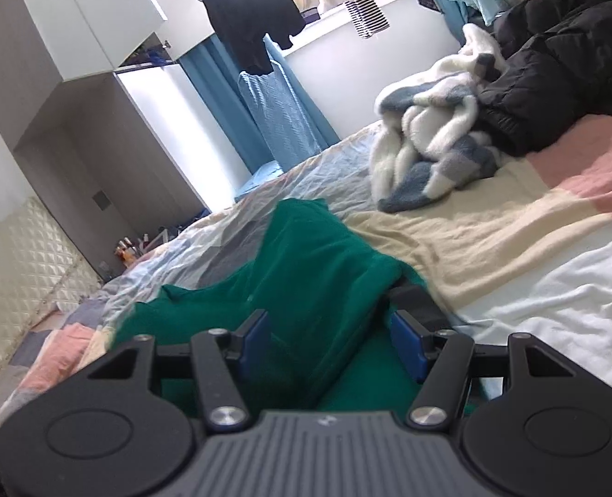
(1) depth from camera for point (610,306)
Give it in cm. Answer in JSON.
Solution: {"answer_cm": 17.0}
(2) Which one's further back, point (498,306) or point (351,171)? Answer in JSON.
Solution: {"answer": "point (351,171)"}
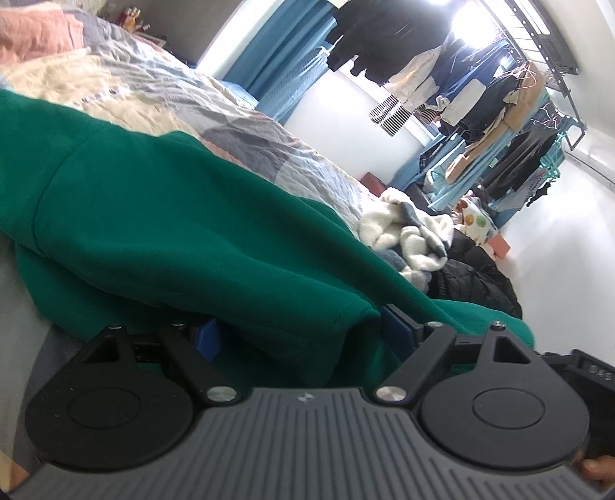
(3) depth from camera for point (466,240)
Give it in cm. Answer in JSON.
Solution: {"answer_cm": 92.6}
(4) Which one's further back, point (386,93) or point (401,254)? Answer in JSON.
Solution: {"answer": "point (386,93)"}
